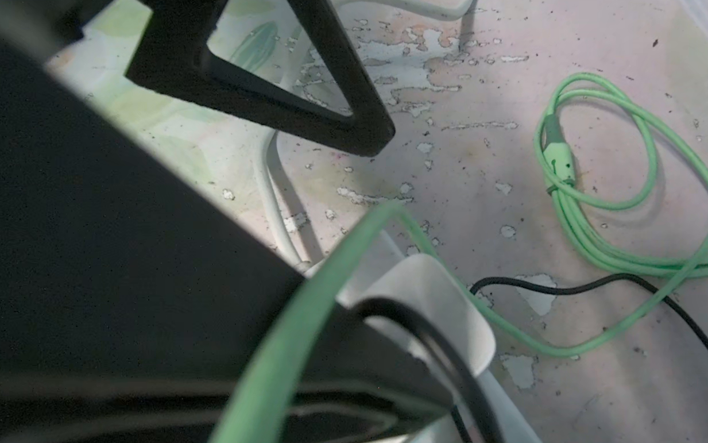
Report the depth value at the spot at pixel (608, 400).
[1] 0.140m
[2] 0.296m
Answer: [1] 0.140m
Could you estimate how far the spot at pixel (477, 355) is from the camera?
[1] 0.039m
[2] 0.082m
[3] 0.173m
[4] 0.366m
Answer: [2] 0.082m
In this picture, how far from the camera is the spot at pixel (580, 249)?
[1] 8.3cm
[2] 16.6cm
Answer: [2] 16.6cm
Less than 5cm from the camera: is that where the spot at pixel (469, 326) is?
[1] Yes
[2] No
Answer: [2] No
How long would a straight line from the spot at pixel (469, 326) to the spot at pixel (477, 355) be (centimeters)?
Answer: 0.6cm.
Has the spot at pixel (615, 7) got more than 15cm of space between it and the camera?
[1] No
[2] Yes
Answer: [2] Yes
